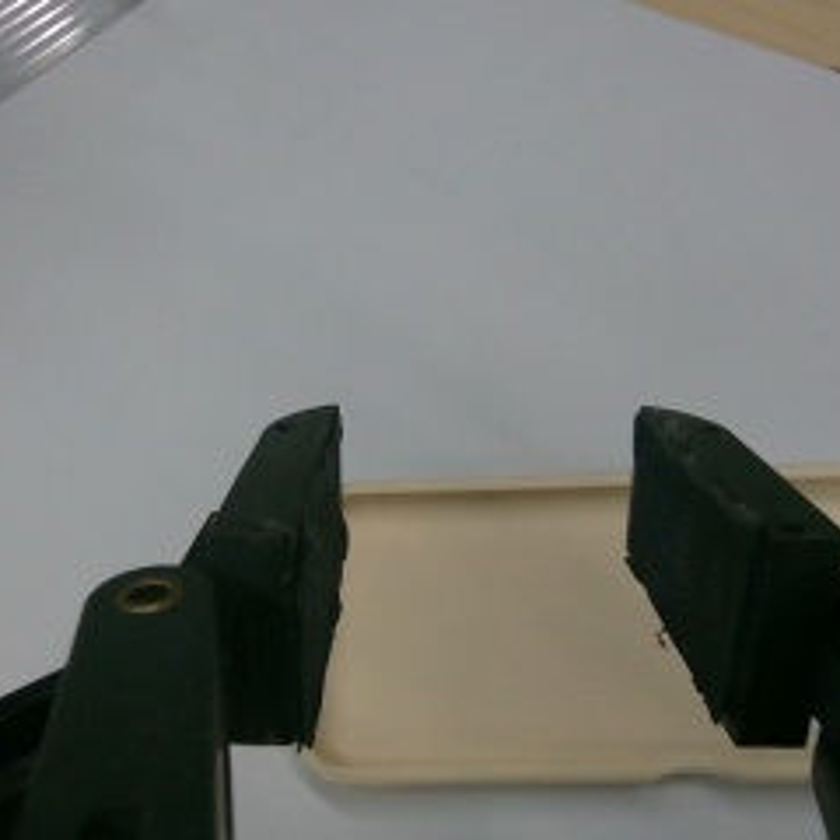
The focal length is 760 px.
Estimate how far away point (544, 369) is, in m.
0.248
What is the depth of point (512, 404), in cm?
24.3
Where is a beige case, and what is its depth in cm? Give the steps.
Pixel: (509, 680)
Opposite edges: (558, 481), (558, 782)
Size in the image = 782 − 481 = 301 px
Actual size ≈ 8.0 cm
Depth = focal length × actual size ÷ size in the image = 760 × 8.0 ÷ 301 = 20.2 cm
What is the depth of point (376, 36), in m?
0.334
